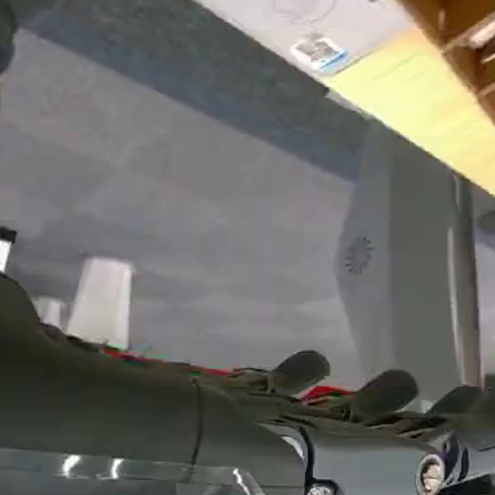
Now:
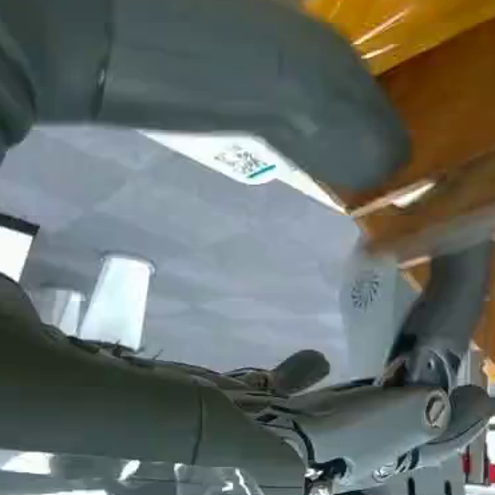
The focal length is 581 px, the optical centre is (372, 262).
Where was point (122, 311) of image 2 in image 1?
[106, 313]
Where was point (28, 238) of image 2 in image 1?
[6, 245]
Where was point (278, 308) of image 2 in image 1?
[262, 300]
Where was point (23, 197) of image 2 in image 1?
[2, 201]
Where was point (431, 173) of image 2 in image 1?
out of view
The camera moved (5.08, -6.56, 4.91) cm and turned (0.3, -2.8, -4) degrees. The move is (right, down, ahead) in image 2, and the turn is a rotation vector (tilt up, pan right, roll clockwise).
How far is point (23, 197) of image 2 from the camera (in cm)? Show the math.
Same point in image 1: (2, 201)
Lens distortion: too large to triangulate
Depth: about 229.4 cm
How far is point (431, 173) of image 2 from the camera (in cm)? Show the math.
Same point in image 1: out of view, so can't triangulate
Depth: about 15.2 cm
